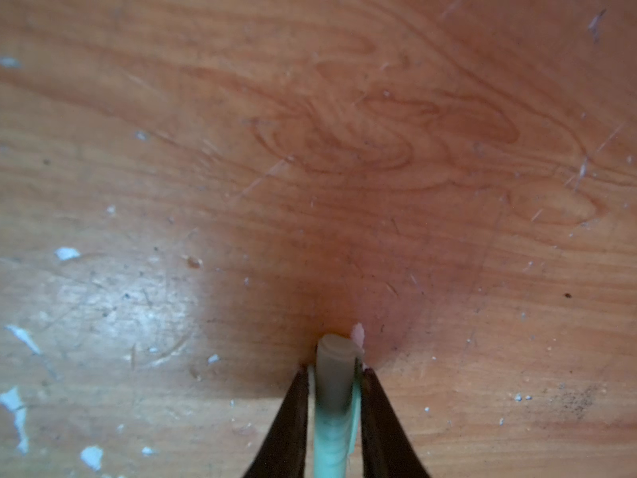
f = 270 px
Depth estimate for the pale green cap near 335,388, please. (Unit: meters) Along the camera's viewing axis, the pale green cap near 335,388 is 0.091 meters out.
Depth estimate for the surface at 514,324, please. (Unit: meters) Along the camera's viewing axis, the surface at 514,324 is 0.110 meters out.
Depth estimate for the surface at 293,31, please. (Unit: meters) Along the camera's viewing axis, the surface at 293,31 is 0.064 meters out.
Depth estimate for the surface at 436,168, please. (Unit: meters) Along the camera's viewing axis, the surface at 436,168 is 0.082 meters out.
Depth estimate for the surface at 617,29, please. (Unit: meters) Along the camera's viewing axis, the surface at 617,29 is 0.077 meters out.
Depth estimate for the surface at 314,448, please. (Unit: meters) Along the camera's viewing axis, the surface at 314,448 is 0.099 meters out.
